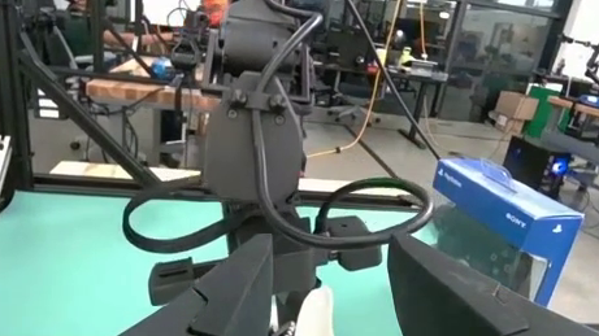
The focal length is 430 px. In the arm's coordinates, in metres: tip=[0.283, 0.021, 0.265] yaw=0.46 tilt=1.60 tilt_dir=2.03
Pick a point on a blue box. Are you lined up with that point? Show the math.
Blue box: at (538, 225)
Spot straight below the gripper: below the image
Gap right in the image ≈ 0.239 m
Gap up in the image ≈ 0.286 m
Image right, in the arm's axes = (cos(yaw), sin(yaw)) = (cos(0.46), sin(0.46)) = (0.896, 0.444)
Image up, in the arm's axes = (-sin(yaw), cos(yaw)) = (-0.444, 0.896)
Move = gap right × image right + gap up × image up = 0.239 × (0.896, 0.444) + 0.286 × (-0.444, 0.896) = (0.087, 0.362) m
New position = tip + move = (0.283, 0.021) + (0.087, 0.362) = (0.370, 0.383) m
Distance to move = √(0.087² + 0.362²) = 0.372 m
Lined up (within 0.02 m)? 0.372 ≥ 0.02, so no
